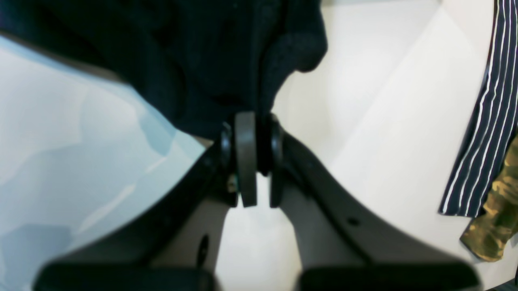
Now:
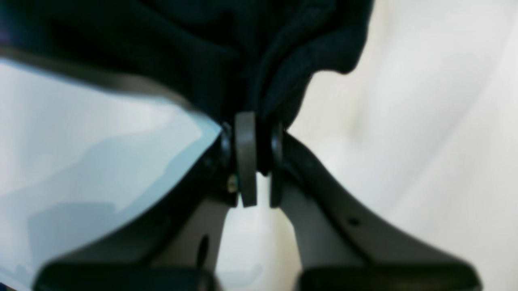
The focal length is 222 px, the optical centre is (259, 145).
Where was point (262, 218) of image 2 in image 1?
hidden
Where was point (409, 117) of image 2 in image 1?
[317, 126]
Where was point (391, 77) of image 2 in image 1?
[299, 94]
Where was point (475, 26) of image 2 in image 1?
[368, 52]
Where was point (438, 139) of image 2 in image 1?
[345, 145]
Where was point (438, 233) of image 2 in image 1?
hidden
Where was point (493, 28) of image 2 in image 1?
[383, 53]
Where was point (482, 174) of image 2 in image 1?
[386, 173]
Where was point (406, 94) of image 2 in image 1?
[313, 108]
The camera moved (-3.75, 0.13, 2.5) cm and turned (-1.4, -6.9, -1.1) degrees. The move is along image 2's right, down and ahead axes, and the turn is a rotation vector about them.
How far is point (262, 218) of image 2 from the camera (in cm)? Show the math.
In image 1: hidden, so can't triangulate
Depth by eye: about 15.8 cm
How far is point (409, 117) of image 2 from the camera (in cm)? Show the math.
In image 1: (317, 126)
Lens distortion: small
Corrected for the turn = (317, 126) rotated by (1.4, 6.9, 1.1) degrees = (347, 121)
Disparity in x = 347 - 409 = -62 px
Pixels from centre = 347 - 259 = 88 px
Depth = (focal length * move right - pixels from centre * move ahead) / disparity = (222 * (-3.75) - 88 * 2.5) / (-62) = (-832.5 - 220) / (-62) = -1052.5 / (-62) = 17.0 cm
